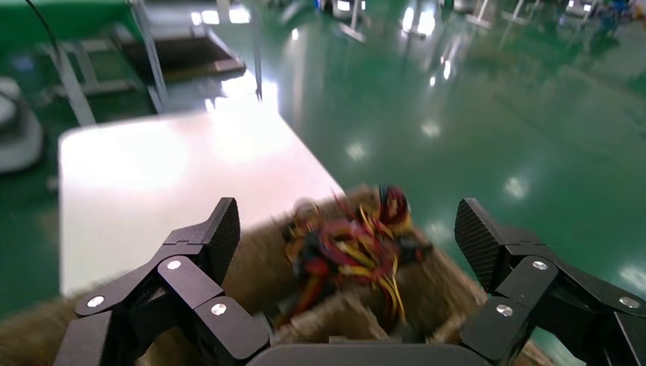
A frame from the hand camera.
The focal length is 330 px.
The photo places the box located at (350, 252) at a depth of 1.1 ft.
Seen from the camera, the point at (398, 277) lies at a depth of 1.2 ft.
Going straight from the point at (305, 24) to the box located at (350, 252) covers 11.7 ft.
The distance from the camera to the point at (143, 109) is 6.5 ft.
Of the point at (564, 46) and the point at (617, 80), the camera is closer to the point at (617, 80).
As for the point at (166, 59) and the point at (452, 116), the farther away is the point at (452, 116).
